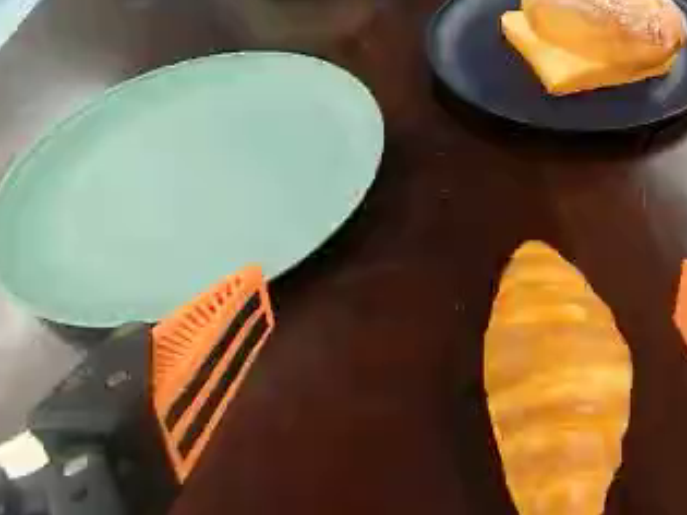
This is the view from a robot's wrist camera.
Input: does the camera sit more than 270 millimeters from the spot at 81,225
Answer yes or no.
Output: Yes
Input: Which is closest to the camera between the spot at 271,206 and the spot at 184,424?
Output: The spot at 184,424
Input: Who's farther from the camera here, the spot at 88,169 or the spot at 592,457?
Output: The spot at 88,169
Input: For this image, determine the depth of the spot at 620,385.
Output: Roughly 207 millimeters
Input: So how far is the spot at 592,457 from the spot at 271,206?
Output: Roughly 235 millimeters
